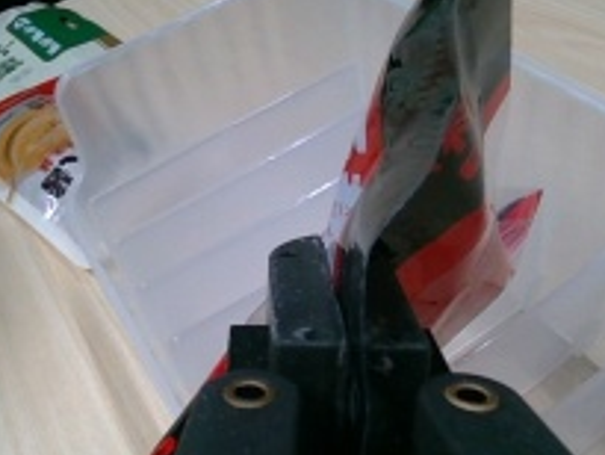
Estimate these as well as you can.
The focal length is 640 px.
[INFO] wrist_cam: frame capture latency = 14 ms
Question: By how much does the camera's distance to the point at (x=63, y=169) exceed its distance to the point at (x=281, y=4) (meters)? Just the number.
Answer: 0.055

Question: Is the point at (x=4, y=202) in excess of 0.7 metres from the lens? Reply YES or NO.
Answer: NO

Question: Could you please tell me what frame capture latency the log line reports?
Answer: The log line reports a frame capture latency of 14 ms.

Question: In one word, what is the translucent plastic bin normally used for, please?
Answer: Storage

Question: Give me the range from the camera to the red-and-white packet at (x=22, y=146). Answer in meters. Just the number.
Answer: 0.352

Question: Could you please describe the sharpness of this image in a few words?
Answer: Soft and somewhat blurry.

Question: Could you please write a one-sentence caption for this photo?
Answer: A black gripper holds a shiny packet over a translucent plastic bin.

Question: So which is further, the point at (x=54, y=329) or the point at (x=550, y=146)?
Answer: point at (x=54, y=329)

